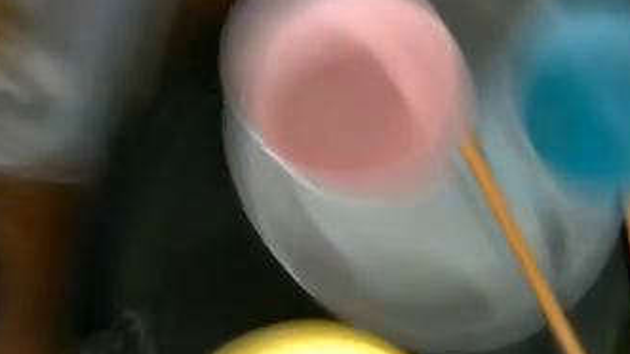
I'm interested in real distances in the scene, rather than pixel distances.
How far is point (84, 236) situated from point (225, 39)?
110 mm

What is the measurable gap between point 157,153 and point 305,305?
3.81 inches

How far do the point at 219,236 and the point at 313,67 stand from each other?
0.109 meters

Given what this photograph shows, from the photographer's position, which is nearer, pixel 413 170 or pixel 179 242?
pixel 413 170

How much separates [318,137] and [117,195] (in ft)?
0.376

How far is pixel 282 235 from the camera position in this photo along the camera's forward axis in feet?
0.955

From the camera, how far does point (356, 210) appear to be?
297 millimetres

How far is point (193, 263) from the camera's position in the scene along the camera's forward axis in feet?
0.953

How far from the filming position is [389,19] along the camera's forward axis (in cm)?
21.7

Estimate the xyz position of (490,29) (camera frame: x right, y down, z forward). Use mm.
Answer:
(90, -76, 305)

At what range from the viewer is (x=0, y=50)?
258 millimetres

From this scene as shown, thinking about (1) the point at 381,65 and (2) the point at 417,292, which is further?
(2) the point at 417,292

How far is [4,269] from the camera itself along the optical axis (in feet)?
0.935

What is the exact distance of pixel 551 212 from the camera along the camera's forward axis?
11.92 inches

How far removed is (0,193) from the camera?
0.288 m

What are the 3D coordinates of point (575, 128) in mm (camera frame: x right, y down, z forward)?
(99, -18, 224)

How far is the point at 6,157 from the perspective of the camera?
0.285m

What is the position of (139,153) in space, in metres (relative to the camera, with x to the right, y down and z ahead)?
(-0.077, -0.011, 0.287)

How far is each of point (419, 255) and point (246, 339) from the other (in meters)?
0.088

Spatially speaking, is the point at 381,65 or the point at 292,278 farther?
the point at 292,278

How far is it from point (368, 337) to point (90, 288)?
0.123m
